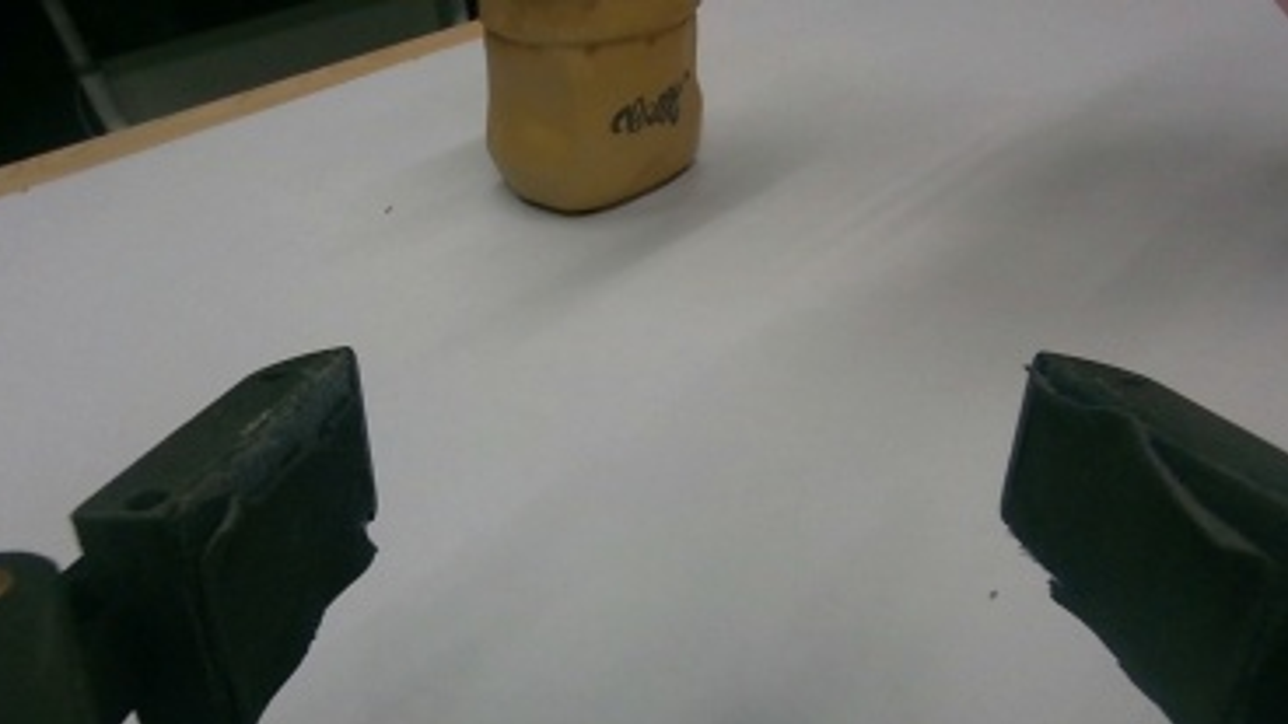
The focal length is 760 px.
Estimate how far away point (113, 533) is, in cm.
6.4
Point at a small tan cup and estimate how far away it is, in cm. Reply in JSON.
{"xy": [593, 61], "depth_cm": 24.8}
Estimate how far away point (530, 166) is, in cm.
27.4
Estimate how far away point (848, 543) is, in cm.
17.0
